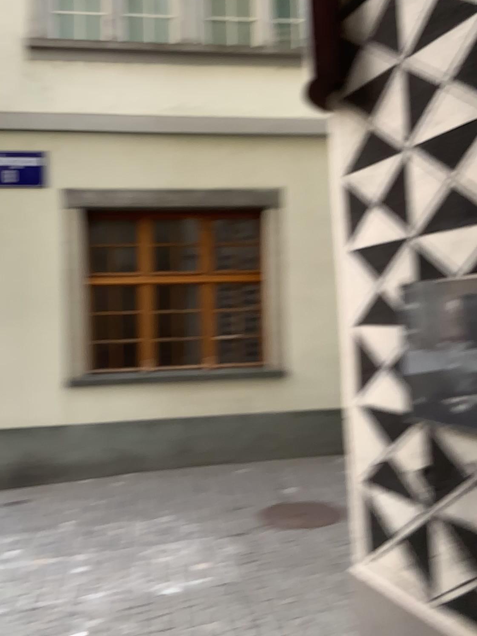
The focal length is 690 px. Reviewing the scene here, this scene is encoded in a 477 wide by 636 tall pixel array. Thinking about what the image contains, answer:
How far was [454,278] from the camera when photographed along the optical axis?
5.92 ft

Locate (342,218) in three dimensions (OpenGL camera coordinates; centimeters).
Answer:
(36, 34, -233)

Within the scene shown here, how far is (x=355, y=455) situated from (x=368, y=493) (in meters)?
0.13

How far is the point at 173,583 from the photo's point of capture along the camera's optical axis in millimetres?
4425

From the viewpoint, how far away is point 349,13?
2.29m

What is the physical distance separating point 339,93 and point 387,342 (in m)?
0.89

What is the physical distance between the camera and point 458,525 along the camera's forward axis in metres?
1.83

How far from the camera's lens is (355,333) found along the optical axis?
90.0 inches

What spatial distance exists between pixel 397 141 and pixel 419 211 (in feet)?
0.81

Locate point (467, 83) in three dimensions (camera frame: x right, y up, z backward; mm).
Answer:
(585, 598, -1719)

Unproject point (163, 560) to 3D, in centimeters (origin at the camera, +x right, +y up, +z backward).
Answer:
(-51, -167, -485)

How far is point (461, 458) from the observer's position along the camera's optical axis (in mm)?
1816

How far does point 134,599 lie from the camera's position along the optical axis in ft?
13.8

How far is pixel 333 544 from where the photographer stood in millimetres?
4909

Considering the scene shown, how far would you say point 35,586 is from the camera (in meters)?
4.52

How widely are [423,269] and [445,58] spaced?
0.58 m

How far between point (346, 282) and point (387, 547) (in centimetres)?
88
